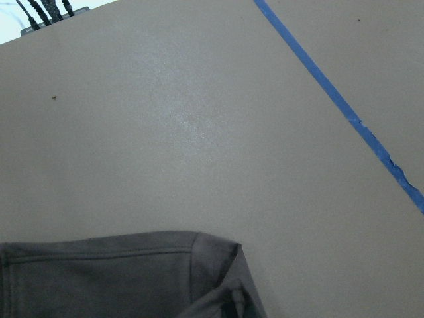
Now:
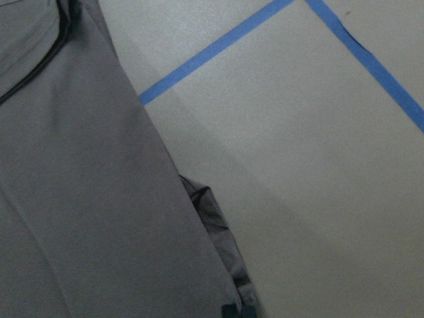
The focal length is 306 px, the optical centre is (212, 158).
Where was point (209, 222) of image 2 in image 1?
out of view
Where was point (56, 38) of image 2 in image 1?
out of view
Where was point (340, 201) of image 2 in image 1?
out of view
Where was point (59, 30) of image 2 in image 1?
out of view
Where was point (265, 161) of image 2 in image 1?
out of view
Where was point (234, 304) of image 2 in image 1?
out of view
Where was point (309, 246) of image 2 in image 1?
out of view
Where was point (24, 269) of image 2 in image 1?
out of view
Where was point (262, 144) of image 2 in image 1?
out of view
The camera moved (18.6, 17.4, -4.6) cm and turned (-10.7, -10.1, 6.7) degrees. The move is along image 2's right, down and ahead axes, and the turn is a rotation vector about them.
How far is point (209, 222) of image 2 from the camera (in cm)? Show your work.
In image 1: out of view, so can't triangulate
Estimated depth ≈ 21.2 cm
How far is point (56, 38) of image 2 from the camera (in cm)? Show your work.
In image 1: out of view, so can't triangulate
Estimated depth ≈ 25.5 cm
